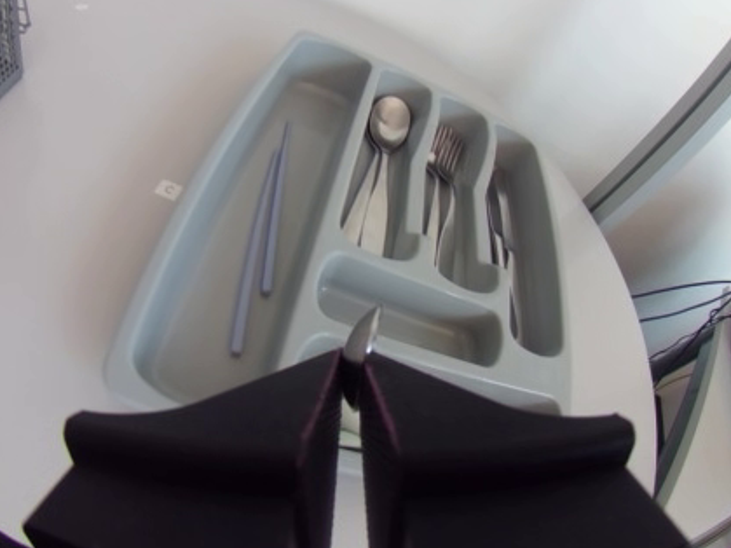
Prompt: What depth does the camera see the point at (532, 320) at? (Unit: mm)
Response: Somewhere near 303mm.

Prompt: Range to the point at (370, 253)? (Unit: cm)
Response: That's 24.1cm.

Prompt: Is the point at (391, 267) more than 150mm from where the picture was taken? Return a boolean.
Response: true

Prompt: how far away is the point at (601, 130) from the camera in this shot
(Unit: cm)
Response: Around 63.0cm.

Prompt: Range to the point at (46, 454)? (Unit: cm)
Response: It's roughly 14.6cm from the lens.

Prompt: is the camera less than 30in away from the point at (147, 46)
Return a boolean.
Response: true

